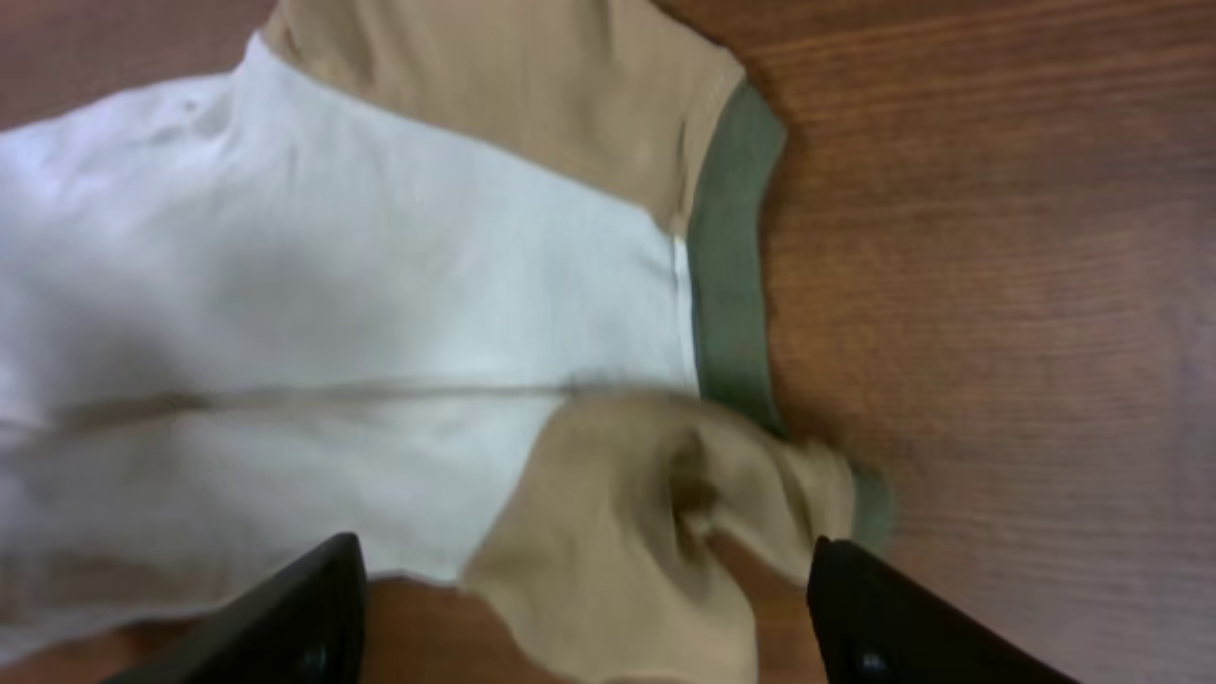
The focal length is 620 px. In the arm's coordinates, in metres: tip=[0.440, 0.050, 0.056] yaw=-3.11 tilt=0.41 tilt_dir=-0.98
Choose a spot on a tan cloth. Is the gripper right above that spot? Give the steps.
Tan cloth: pixel (656, 472)
Going straight down, the gripper lands at: (654, 467)
Gap right in the image: about 0.001 m
Gap up in the image: about -0.001 m
Image right, in the arm's axes = (cos(yaw), sin(yaw)) = (cos(-3.11), sin(-3.11)) = (-1.000, -0.032)
Image up, in the arm's axes = (-sin(yaw), cos(yaw)) = (0.032, -1.000)
Move = gap right * image right + gap up * image up = 0.001 * (-1.000, -0.032) + (-0.001) * (0.032, -1.000) = (-0.001, 0.001) m
Goal = tip + move = (0.440, 0.050) + (-0.001, 0.001) = (0.439, 0.051) m
Distance to move = sqrt((-0.001)^2 + 0.001^2) = 0.001 m
Lined up (within 0.02 m)? 0.001 < 0.02, so yes
